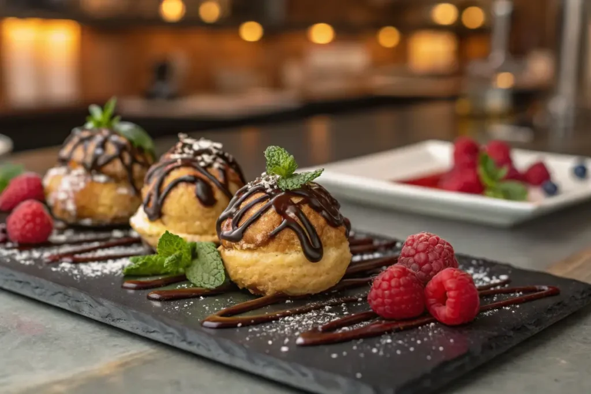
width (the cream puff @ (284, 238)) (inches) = 2
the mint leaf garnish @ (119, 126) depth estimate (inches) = 24
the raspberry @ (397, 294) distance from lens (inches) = 18
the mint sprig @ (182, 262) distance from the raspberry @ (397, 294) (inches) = 4
